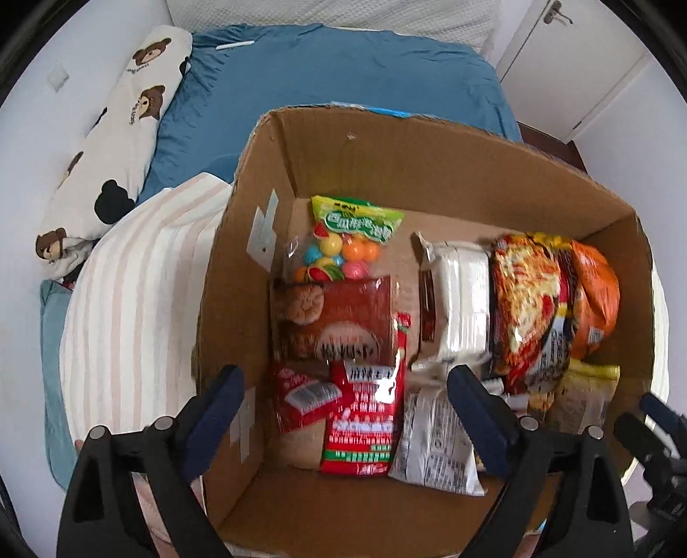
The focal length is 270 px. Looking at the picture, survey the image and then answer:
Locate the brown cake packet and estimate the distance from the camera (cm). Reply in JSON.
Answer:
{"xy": [333, 316], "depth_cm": 18.0}

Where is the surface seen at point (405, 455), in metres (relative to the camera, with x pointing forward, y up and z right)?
(0.162, -0.129, 0.046)

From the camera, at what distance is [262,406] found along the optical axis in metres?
0.182

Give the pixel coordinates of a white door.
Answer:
(573, 48)

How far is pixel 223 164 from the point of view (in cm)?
40.9

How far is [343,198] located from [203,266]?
0.129 metres

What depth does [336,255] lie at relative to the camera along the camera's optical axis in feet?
0.640

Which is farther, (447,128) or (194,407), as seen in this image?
(447,128)

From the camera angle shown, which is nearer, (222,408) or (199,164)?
(222,408)

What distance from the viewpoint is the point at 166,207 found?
233 mm

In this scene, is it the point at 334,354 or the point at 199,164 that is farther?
the point at 199,164

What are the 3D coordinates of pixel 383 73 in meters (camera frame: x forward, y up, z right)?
(0.859, 0.850, 0.163)

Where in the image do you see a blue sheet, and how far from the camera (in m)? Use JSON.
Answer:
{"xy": [342, 75], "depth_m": 0.825}

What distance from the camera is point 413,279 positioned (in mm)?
220

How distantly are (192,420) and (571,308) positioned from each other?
26.8 centimetres

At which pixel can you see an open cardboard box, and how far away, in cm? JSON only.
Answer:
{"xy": [429, 169], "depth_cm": 17.3}

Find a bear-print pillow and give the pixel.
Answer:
(120,138)

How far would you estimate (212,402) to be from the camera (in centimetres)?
7.6

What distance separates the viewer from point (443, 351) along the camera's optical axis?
0.187 metres

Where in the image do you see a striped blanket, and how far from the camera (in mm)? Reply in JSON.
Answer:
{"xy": [138, 278], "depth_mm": 194}

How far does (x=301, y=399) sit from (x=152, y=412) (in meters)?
0.151

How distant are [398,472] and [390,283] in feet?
0.484

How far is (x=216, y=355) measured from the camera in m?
0.115
